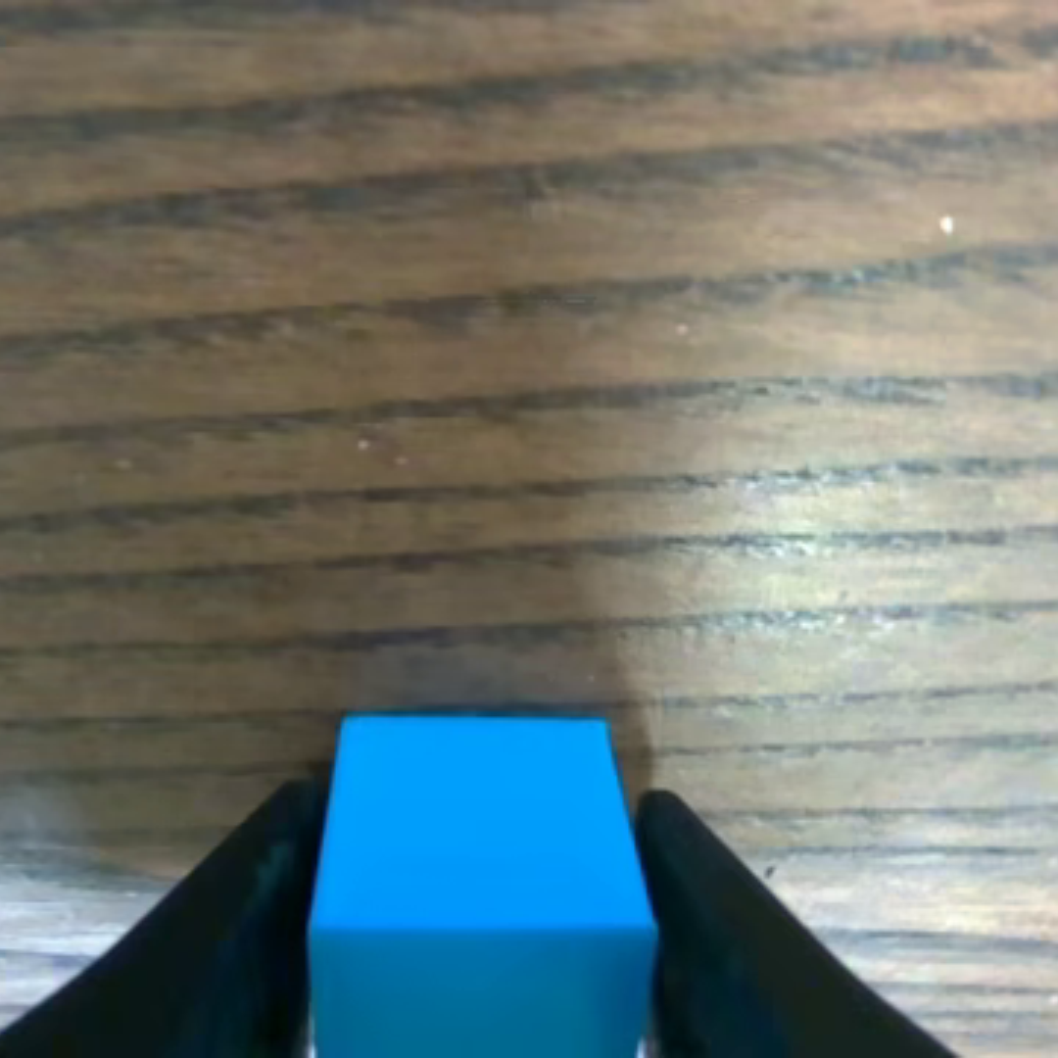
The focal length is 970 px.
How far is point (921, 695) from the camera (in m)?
0.093
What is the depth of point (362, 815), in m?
0.079
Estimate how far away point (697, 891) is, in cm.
7.2
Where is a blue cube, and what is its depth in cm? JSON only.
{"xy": [480, 930], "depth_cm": 7.0}
